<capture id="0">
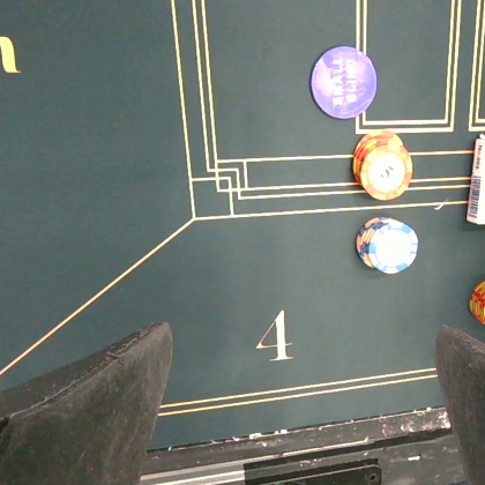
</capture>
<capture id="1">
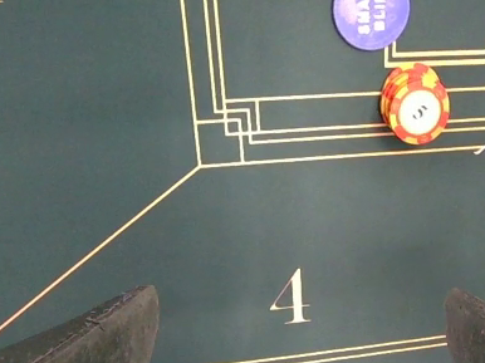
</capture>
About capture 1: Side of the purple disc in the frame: right.
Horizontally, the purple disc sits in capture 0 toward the right.
